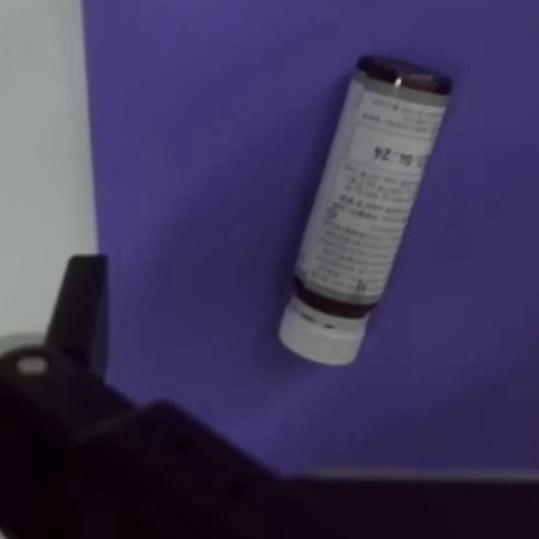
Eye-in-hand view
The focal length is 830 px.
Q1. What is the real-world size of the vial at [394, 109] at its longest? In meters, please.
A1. 0.085 meters

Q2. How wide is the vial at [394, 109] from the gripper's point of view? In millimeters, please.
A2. 24 millimeters

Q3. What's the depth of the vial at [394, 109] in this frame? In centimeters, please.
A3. 20.9 centimeters

